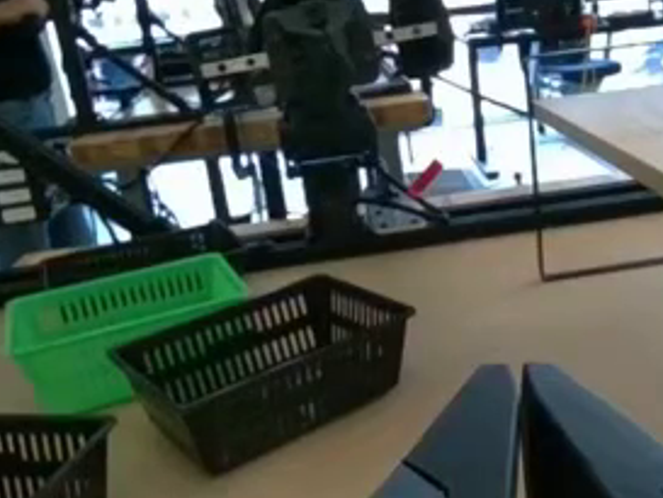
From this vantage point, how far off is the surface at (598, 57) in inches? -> 100.4
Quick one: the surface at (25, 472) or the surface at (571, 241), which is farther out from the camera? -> surface at (571, 241)
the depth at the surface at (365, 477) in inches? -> 15.9
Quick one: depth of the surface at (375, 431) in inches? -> 17.5
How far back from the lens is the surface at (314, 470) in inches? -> 16.6
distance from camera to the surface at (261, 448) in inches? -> 17.4
